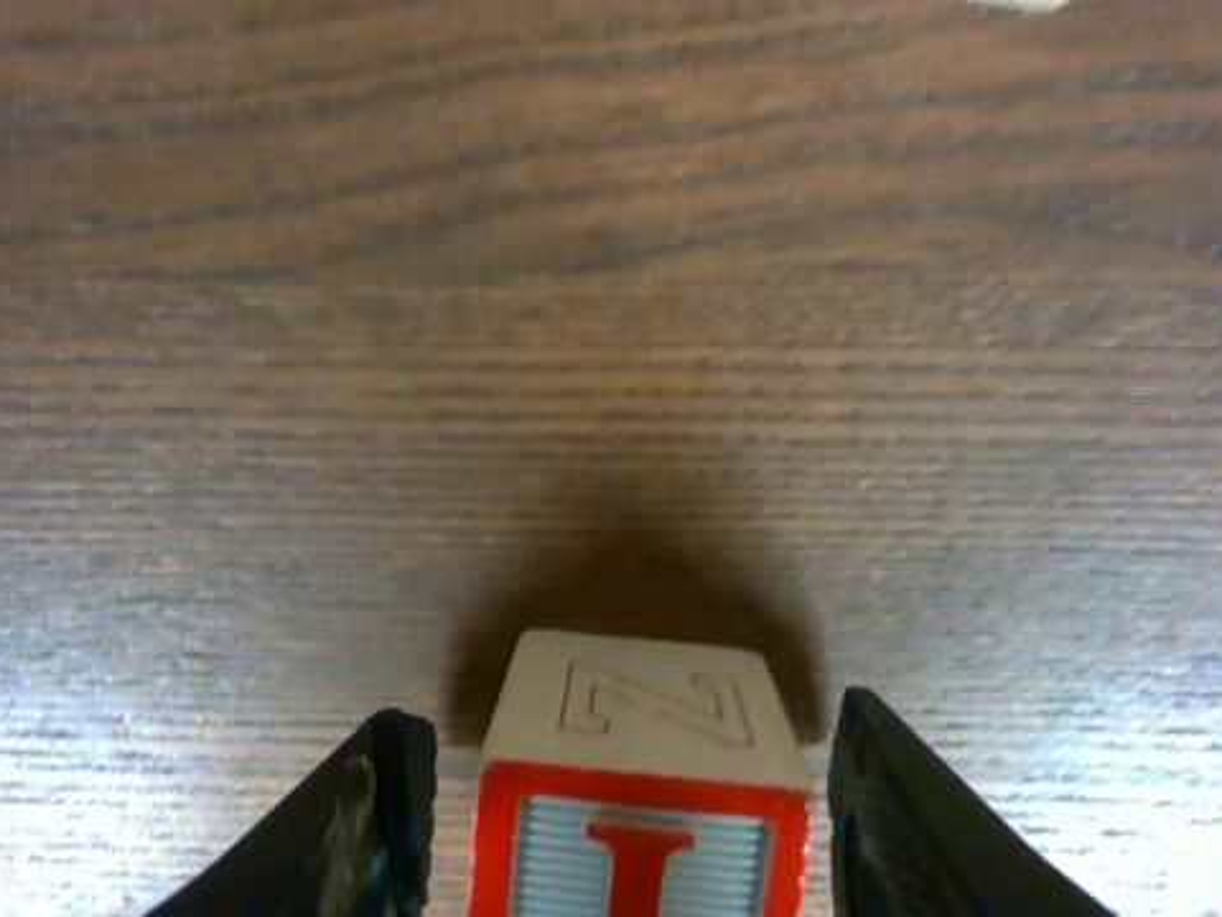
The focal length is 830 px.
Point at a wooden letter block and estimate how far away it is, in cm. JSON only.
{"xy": [642, 803], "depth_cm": 7.5}
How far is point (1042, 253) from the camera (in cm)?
9.3
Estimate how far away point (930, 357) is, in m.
0.095
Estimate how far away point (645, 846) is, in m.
0.075
